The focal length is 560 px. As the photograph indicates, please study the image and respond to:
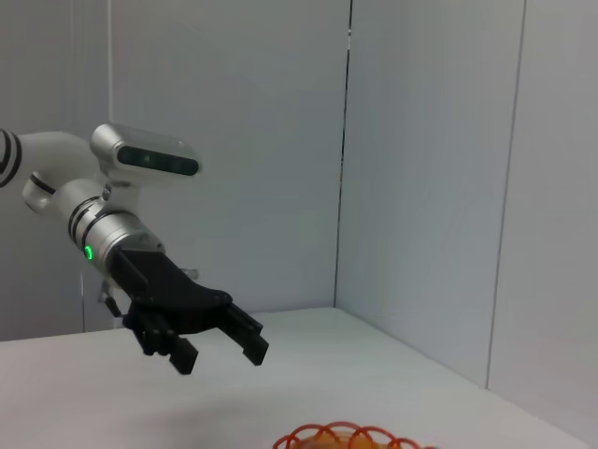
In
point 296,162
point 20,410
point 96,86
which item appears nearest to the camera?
point 20,410

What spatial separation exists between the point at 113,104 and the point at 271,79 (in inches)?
9.85

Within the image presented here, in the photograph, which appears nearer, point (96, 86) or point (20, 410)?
point (20, 410)

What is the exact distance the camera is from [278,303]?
1.00m

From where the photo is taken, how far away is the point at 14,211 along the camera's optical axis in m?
1.06

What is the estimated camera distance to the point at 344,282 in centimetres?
101.2

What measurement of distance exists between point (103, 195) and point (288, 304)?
52.6cm

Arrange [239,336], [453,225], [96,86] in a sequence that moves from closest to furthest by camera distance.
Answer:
1. [239,336]
2. [453,225]
3. [96,86]

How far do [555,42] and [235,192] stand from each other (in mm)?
525

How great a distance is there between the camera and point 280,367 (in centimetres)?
74.6

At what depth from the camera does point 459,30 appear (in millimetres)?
715

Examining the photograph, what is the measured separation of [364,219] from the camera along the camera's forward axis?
938 millimetres

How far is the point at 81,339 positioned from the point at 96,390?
0.644 ft

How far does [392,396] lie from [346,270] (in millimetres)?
358

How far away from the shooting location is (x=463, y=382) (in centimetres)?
71.9

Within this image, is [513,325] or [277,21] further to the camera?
[277,21]

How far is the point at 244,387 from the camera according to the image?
677 millimetres

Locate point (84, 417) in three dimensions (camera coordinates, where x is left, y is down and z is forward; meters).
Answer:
(0.228, 0.198, 0.591)

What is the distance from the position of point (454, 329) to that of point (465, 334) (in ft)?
0.07

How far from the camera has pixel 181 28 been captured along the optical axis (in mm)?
855

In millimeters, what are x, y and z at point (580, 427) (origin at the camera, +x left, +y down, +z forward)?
(-278, 204, 576)

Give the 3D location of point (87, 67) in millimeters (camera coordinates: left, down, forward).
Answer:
(335, -244, 880)

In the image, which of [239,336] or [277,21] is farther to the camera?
[277,21]
